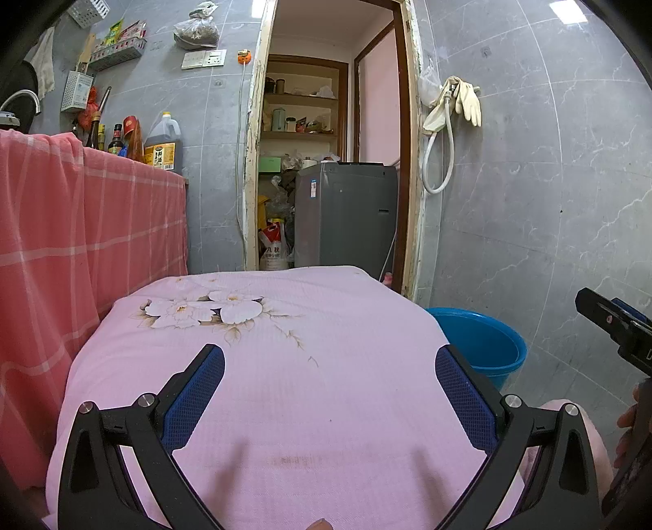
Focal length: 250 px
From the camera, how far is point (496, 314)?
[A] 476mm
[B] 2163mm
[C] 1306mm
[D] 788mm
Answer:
[D]
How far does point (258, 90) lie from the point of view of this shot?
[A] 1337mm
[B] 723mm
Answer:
[B]
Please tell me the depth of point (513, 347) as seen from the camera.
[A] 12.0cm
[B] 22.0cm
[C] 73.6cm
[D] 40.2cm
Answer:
[D]
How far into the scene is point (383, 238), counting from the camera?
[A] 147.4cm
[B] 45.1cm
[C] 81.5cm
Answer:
[A]
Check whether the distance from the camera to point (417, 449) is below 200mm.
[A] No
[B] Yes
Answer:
[B]
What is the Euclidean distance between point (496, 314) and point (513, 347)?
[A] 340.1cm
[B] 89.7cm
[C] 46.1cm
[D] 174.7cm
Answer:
[C]
